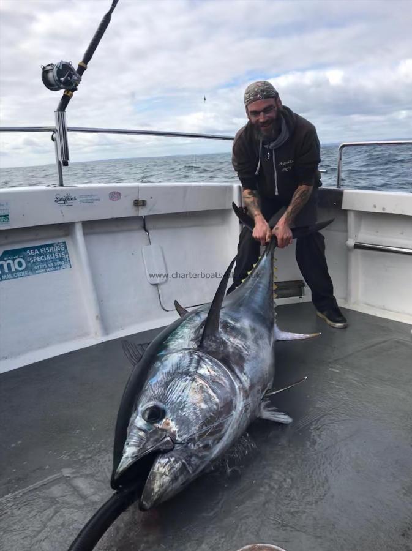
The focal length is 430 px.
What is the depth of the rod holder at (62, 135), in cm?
284.2
